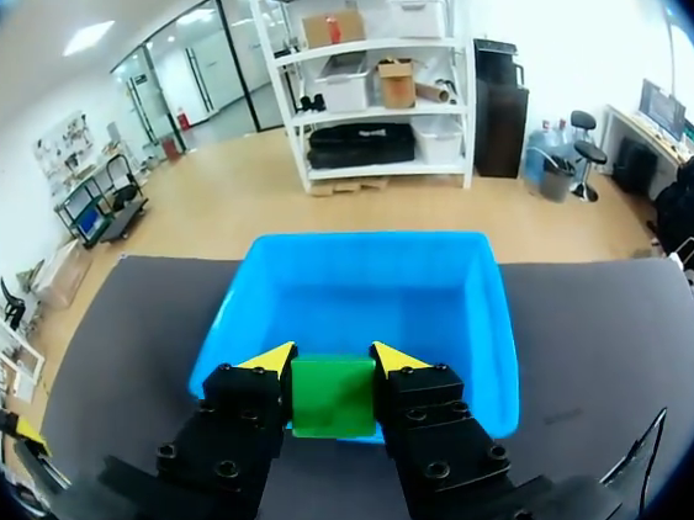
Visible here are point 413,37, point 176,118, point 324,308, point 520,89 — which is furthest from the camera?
point 176,118

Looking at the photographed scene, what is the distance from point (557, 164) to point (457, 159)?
29.37 inches

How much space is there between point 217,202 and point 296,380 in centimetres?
223.7

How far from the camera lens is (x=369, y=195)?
166.8 centimetres

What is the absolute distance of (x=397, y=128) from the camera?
63.52 inches

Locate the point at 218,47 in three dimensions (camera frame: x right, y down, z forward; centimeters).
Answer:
(-166.9, -277.6, 224.2)

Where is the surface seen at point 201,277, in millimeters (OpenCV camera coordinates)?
(-214, 28, 342)

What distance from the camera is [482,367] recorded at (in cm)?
17.3

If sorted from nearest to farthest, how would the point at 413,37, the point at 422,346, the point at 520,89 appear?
1. the point at 422,346
2. the point at 413,37
3. the point at 520,89

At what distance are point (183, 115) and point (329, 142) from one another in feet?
9.98

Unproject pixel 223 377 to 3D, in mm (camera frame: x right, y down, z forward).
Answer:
(-41, 40, 74)

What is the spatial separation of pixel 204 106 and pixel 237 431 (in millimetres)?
4142

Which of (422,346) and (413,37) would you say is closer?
(422,346)

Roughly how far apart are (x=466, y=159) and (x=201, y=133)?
3.62 metres

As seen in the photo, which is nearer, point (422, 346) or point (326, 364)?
point (326, 364)

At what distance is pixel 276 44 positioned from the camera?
2113 mm

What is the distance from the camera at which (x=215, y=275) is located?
0.34m

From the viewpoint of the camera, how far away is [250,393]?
6.9 cm

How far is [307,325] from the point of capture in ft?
0.84

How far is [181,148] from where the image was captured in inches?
124.94

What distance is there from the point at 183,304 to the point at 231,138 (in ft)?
12.09

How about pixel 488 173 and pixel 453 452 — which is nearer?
pixel 453 452

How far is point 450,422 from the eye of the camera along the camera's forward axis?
0.206 feet
